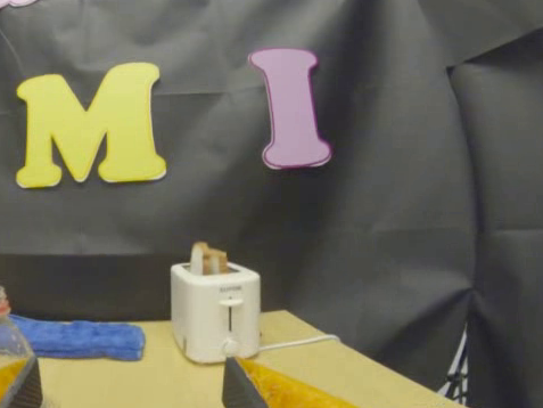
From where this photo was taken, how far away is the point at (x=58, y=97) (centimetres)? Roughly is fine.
Its depth is about 73 centimetres.

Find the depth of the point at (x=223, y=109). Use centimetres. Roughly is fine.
Maybe 78 centimetres.

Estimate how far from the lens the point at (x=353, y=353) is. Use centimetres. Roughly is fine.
I'd estimate 58 centimetres.

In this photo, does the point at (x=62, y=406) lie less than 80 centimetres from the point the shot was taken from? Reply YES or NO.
YES

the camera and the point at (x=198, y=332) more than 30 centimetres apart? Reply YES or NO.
YES

